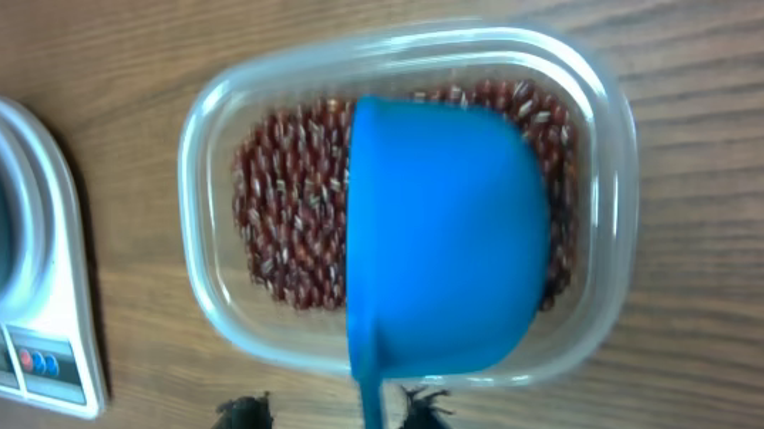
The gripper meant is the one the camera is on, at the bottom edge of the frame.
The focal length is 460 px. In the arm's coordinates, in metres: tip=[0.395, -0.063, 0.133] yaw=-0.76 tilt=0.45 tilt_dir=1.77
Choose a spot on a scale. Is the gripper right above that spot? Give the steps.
Scale: pixel (27, 353)
Going straight down, the gripper lands at: (451, 279)
Gap right in the picture ≈ -0.299 m
Gap up in the picture ≈ -0.079 m
Picture right, in the arm's axes = (cos(yaw), sin(yaw)) = (cos(-0.76), sin(-0.76)) = (0.725, -0.689)
Picture up, in the arm's axes = (-sin(yaw), cos(yaw)) = (0.689, 0.725)
Move = gap right × picture right + gap up × picture up = -0.299 × (0.725, -0.689) + (-0.079) × (0.689, 0.725) = (-0.271, 0.149) m
Goal = tip + move = (0.395, -0.063) + (-0.271, 0.149) = (0.124, 0.086) m
Distance to move = √((-0.271)² + 0.149²) = 0.309 m
Lined up (within 0.02 m)? 0.309 ≥ 0.02, so no
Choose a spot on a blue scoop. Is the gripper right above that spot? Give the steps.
Blue scoop: pixel (448, 199)
Going straight down, the gripper lands at: (451, 279)
Gap right in the picture ≈ 0.013 m
Gap up in the picture ≈ 0.044 m
Picture right, in the arm's axes = (cos(yaw), sin(yaw)) = (cos(-0.76), sin(-0.76)) = (0.725, -0.689)
Picture up, in the arm's axes = (-sin(yaw), cos(yaw)) = (0.689, 0.725)
Move = gap right × picture right + gap up × picture up = 0.013 × (0.725, -0.689) + 0.044 × (0.689, 0.725) = (0.040, 0.023) m
Goal = tip + move = (0.395, -0.063) + (0.040, 0.023) = (0.435, -0.040) m
Distance to move = √(0.040² + 0.023²) = 0.046 m
Lined up (within 0.02 m)? 0.046 ≥ 0.02, so no
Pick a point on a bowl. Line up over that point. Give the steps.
Bowl: pixel (280, 333)
Going straight down, the gripper lands at: (451, 279)
Gap right in the picture ≈ -0.058 m
Gap up in the picture ≈ -0.014 m
Picture right, in the arm's axes = (cos(yaw), sin(yaw)) = (cos(-0.76), sin(-0.76)) = (0.725, -0.689)
Picture up, in the arm's axes = (-sin(yaw), cos(yaw)) = (0.689, 0.725)
Move = gap right × picture right + gap up × picture up = -0.058 × (0.725, -0.689) + (-0.014) × (0.689, 0.725) = (-0.052, 0.030) m
Goal = tip + move = (0.395, -0.063) + (-0.052, 0.030) = (0.343, -0.033) m
Distance to move = √((-0.052)² + 0.030²) = 0.060 m
Lined up before the move (within 0.02 m)? 0.060 ≥ 0.02, so no
